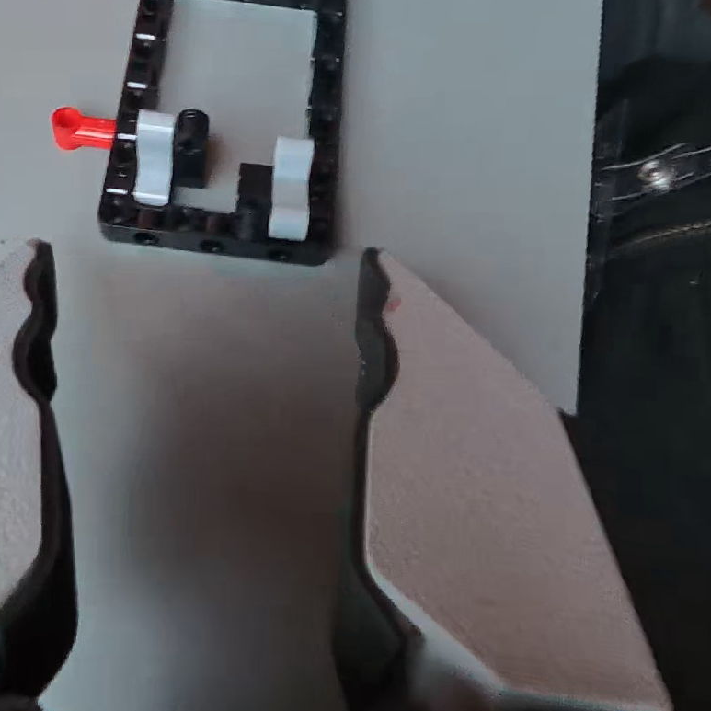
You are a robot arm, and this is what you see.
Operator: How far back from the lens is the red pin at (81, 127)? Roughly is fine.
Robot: Approx. 17 centimeters.
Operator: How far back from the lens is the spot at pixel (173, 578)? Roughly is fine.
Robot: Approx. 15 centimeters.
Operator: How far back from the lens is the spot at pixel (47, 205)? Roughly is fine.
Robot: Approx. 17 centimeters.
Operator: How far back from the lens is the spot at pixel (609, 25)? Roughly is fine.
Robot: Approx. 37 centimeters.
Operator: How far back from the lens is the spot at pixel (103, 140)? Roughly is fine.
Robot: Approx. 17 centimeters.
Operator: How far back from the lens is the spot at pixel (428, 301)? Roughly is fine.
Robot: Approx. 12 centimeters.
